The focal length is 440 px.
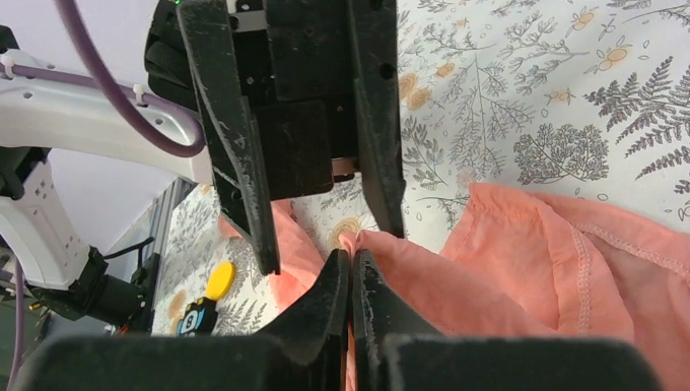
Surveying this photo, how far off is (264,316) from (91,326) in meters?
0.49

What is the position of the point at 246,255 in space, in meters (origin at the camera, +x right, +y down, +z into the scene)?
(-0.118, 0.072, 0.526)

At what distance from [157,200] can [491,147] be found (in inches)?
29.64

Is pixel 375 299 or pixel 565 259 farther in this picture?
pixel 565 259

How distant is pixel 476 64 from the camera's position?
16.24 inches

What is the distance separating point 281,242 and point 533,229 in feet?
0.77

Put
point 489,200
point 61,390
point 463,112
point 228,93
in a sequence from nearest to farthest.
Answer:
point 61,390 < point 228,93 < point 489,200 < point 463,112

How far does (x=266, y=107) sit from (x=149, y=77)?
138 millimetres

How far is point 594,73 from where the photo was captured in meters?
0.31

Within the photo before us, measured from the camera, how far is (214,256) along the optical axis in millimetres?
583

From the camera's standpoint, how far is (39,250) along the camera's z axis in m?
0.48

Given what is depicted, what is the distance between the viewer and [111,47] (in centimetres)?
72.9

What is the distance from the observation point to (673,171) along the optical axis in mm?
239

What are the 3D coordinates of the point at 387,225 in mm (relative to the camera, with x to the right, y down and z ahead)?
(16, 12, 169)

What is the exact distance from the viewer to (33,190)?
427mm

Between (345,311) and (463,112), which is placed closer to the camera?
(345,311)

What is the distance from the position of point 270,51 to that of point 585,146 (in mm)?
213

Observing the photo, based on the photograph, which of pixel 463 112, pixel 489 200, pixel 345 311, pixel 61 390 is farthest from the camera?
pixel 463 112

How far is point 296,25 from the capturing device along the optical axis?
201 millimetres

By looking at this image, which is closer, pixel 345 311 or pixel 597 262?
pixel 345 311

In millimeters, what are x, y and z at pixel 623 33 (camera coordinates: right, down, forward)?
(202, -118, 313)

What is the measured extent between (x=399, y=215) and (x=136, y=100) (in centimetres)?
25.5

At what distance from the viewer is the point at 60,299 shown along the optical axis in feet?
1.84
